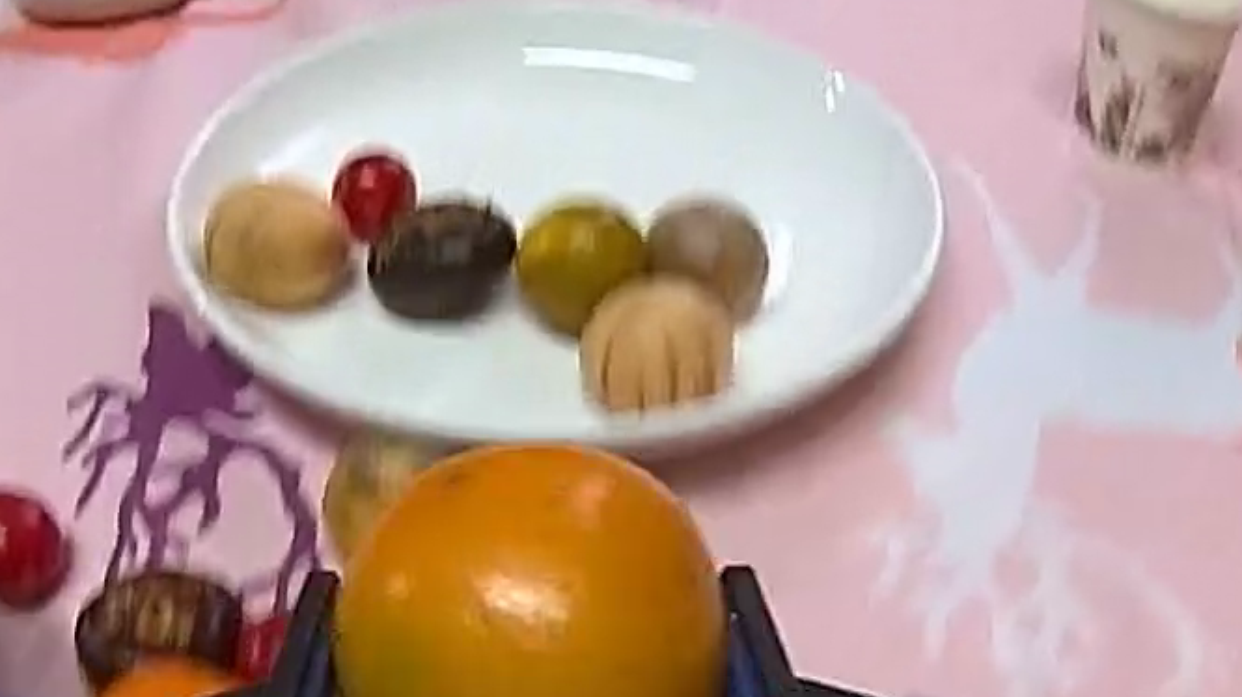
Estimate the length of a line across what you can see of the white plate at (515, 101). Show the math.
Physical size ≈ 25.0 cm
Opposite edges: (171, 194), (939, 248)
Size in pixels = √((939 - 171)² + (248 - 194)²) = 770 px
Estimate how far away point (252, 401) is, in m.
0.337
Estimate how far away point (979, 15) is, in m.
0.520
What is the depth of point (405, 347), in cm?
35.0
